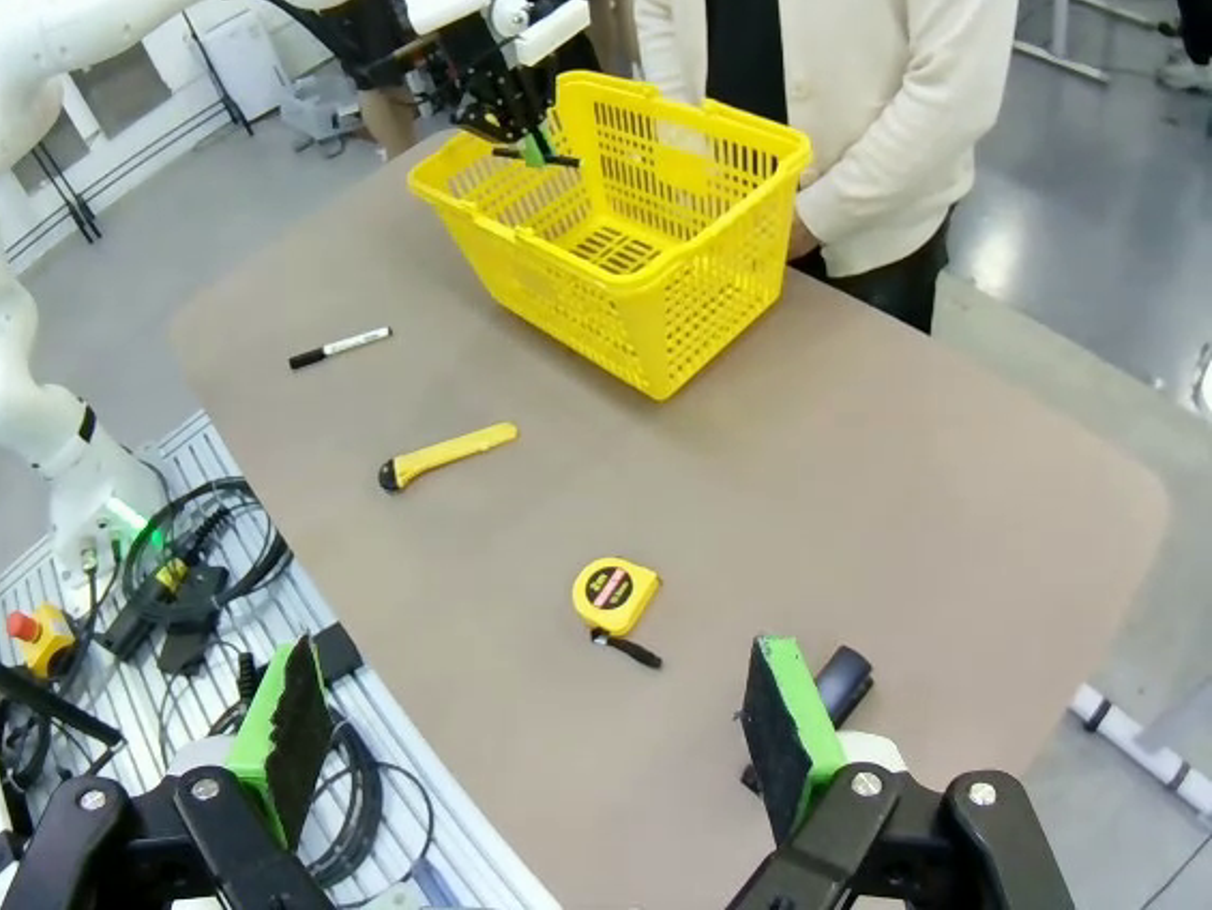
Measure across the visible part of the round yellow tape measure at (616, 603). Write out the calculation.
Physical size ≈ 7.1 cm
Edge pixels: (616, 559), (616, 647)
Apparent size = 647 - 559 = 88 px
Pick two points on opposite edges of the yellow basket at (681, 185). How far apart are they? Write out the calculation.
Physical size ≈ 27.5 cm
Edge pixels: (538, 324), (677, 103)
Apparent size = √((677 - 538)² + (324 - 103)²) = 261 px
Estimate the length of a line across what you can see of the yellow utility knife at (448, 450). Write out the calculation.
Physical size ≈ 14.1 cm
Edge pixels: (381, 481), (510, 423)
Apparent size = √((510 - 381)² + (481 - 423)²) = 141 px
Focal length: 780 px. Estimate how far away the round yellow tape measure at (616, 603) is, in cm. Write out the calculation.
Depth = focal length × physical size / apparent size = 780 × 7.1 / 88 = 62.9 cm
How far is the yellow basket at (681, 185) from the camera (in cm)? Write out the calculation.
Depth = focal length × physical size / apparent size = 780 × 27.5 / 261 = 82.2 cm
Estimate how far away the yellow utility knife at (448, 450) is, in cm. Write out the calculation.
Depth = focal length × physical size / apparent size = 780 × 14.1 / 141 = 78.0 cm
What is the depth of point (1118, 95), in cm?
228.1
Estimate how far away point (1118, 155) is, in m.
2.075
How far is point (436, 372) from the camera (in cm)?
86.2
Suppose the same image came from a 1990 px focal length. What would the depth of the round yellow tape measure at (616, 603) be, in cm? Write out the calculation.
Depth = focal length × physical size / apparent size = 1990 × 7.1 / 88 = 160.6 cm
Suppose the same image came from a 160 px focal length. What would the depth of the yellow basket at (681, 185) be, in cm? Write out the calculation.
Depth = focal length × physical size / apparent size = 160 × 27.5 / 261 = 16.9 cm
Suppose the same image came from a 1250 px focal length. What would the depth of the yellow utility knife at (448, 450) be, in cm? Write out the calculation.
Depth = focal length × physical size / apparent size = 1250 × 14.1 / 141 = 125.0 cm
